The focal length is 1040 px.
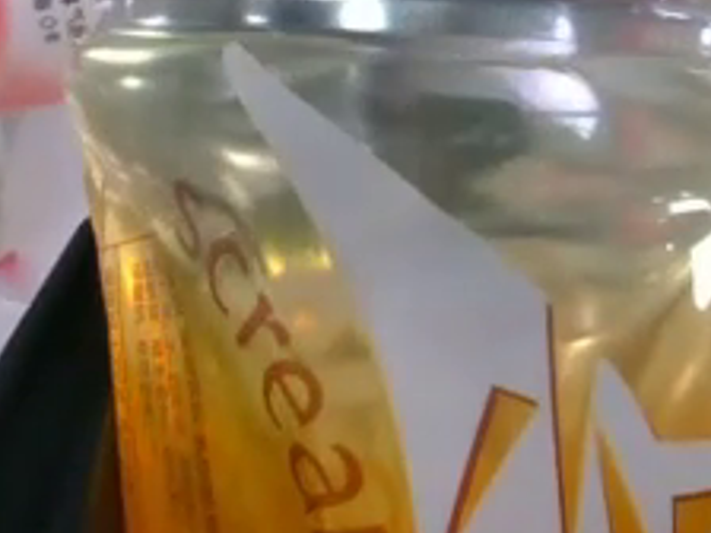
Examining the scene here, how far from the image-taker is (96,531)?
0.278 feet

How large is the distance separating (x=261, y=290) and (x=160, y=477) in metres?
0.019

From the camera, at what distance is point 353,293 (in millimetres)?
78

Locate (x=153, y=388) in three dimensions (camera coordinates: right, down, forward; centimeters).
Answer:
(-1.7, 1.0, 8.6)

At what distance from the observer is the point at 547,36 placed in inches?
3.09

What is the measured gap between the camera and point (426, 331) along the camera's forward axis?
3.08 inches

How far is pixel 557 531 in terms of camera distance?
0.270ft

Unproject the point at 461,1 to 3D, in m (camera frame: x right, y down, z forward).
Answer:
(0.008, -0.019, 0.078)

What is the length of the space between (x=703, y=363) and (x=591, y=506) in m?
0.014

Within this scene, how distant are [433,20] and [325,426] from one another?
0.103 ft

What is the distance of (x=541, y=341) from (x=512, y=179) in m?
0.012

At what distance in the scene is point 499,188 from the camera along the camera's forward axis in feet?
0.256

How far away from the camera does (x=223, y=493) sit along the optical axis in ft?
0.276

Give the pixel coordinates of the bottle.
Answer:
(439,334)

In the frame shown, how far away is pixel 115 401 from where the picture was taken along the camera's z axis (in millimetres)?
92
